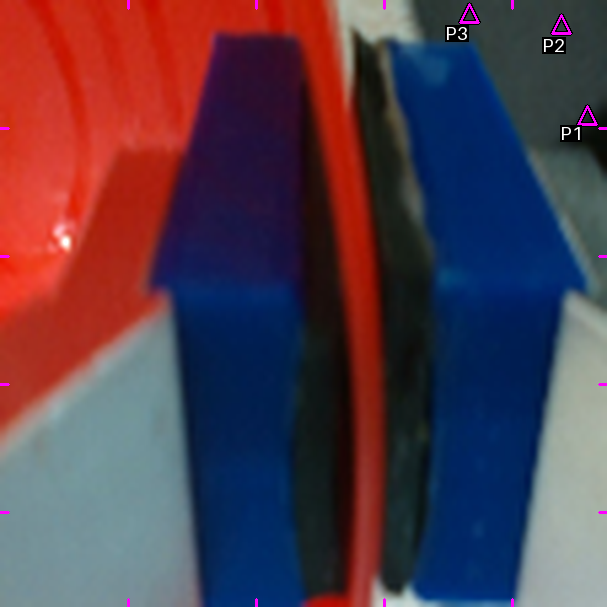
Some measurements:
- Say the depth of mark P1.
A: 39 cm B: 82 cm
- A
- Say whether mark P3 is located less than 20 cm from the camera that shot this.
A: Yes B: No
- B
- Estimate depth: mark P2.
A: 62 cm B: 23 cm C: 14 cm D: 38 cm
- D
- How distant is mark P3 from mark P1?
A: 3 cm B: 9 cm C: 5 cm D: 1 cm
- B
